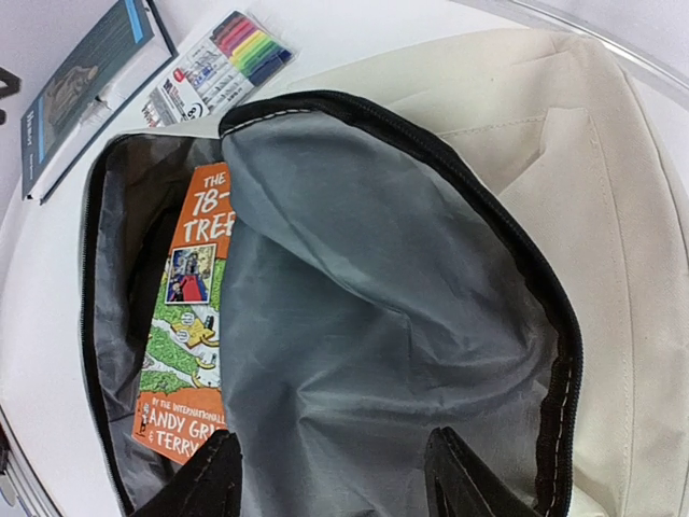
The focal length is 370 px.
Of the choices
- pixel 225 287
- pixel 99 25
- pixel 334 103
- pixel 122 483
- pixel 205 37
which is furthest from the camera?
pixel 99 25

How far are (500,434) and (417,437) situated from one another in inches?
1.33

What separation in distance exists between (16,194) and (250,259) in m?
0.560

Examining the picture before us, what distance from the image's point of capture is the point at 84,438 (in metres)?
0.300

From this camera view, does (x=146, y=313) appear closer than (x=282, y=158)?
No

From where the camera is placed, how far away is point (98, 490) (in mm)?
285

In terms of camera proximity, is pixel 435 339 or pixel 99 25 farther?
pixel 99 25

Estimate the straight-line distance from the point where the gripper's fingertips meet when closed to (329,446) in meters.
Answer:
0.055

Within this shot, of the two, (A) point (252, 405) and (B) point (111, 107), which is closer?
(A) point (252, 405)

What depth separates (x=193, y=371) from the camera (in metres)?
0.200

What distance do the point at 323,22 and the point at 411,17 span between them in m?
0.077

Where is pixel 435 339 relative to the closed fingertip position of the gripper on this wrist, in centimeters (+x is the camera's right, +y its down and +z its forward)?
(3.6, -2.0, 4.4)

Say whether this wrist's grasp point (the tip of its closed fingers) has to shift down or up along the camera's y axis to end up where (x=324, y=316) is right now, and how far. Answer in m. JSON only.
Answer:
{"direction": "up", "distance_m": 0.028}

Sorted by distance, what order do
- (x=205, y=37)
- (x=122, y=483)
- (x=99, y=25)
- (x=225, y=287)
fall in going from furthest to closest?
(x=99, y=25)
(x=205, y=37)
(x=122, y=483)
(x=225, y=287)

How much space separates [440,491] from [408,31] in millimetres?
294

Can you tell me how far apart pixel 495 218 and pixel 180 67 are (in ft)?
1.094

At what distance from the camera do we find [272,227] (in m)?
0.147

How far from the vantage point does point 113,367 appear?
230mm

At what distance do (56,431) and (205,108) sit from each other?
1.309 ft

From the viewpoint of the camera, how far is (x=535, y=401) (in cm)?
12.8

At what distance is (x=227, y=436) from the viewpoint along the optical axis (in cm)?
8.6

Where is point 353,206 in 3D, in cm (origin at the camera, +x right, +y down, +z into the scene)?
(0.6, -2.0, 13.7)

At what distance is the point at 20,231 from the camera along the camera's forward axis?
40.6cm

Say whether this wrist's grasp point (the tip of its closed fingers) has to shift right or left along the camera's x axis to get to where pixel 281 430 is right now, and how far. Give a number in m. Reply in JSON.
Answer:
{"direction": "left", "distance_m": 0.026}

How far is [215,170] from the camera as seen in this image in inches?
9.59

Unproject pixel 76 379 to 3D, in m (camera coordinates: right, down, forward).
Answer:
(-0.275, 0.127, 0.313)

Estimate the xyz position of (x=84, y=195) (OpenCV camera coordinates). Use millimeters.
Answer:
(-167, -42, 204)
